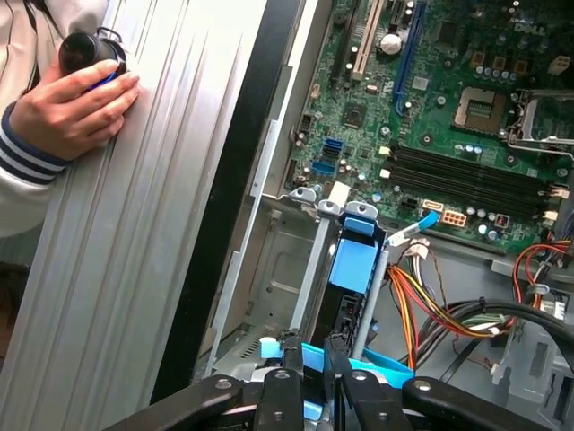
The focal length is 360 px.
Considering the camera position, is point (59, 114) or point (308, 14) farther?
point (59, 114)

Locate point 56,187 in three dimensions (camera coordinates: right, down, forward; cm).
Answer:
(-27.1, -3.8, 41.4)

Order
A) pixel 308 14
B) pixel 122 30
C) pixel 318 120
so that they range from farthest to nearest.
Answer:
pixel 122 30 > pixel 318 120 > pixel 308 14

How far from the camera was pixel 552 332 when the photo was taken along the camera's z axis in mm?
240

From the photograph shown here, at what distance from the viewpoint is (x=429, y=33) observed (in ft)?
1.128

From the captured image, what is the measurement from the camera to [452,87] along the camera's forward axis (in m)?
0.337

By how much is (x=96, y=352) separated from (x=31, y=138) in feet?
0.796

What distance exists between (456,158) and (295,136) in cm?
15.3

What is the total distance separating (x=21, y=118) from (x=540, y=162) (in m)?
0.511

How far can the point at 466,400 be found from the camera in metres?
0.098

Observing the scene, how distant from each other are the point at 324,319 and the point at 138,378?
284mm

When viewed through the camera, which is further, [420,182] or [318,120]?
[318,120]

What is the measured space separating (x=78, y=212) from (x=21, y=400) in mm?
226

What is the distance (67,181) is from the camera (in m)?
0.412

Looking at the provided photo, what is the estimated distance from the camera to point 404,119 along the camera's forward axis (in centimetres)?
34.0

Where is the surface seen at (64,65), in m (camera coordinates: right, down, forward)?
(-0.240, -0.166, 0.377)

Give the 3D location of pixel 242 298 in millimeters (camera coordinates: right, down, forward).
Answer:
(-41, 73, 331)

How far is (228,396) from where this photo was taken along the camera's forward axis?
0.327 feet

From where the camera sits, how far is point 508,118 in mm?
326

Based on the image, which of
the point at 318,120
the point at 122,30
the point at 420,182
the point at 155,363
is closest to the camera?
the point at 420,182

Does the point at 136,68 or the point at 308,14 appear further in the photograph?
the point at 136,68

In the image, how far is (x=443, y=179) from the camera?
1.071 ft

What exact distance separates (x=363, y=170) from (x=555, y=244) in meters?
0.172
